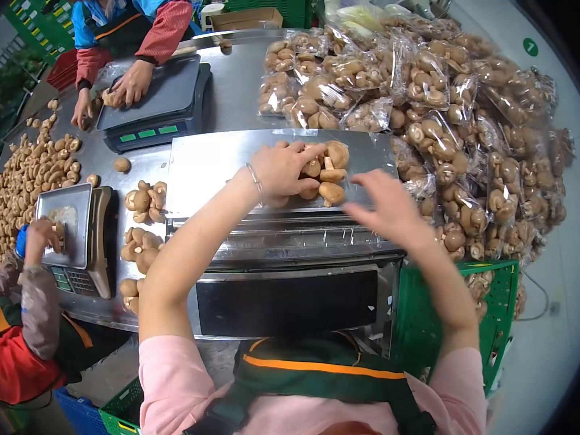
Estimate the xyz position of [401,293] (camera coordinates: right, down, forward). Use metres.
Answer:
(0.327, 0.211, 0.557)

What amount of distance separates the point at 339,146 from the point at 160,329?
40.9cm

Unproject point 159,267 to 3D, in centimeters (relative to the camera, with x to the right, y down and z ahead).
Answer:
(-15.1, 5.9, 22.5)

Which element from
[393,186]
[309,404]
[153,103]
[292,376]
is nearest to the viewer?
[309,404]

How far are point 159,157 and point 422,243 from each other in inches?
27.92

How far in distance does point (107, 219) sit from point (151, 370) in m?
0.571

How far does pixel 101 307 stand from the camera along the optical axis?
48.8 cm

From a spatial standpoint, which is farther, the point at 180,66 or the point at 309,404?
the point at 180,66

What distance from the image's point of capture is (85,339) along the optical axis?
0.434 metres

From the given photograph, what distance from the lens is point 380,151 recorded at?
18.35 inches

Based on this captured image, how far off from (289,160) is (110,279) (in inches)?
25.18

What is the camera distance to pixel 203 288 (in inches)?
16.64

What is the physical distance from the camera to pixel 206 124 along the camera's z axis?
25.27 inches

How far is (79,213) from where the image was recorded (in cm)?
43.4

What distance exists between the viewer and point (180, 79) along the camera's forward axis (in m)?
0.518

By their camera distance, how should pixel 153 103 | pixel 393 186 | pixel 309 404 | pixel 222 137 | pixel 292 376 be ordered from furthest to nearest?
pixel 153 103 → pixel 222 137 → pixel 393 186 → pixel 292 376 → pixel 309 404

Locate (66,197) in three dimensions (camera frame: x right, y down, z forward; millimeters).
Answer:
(-720, -74, 444)

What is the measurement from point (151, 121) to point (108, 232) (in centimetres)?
36.5

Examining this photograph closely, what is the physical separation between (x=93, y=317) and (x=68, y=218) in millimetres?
342

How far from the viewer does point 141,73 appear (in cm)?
42.6

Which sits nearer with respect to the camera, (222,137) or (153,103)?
(222,137)

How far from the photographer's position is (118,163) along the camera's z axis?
54.2 cm
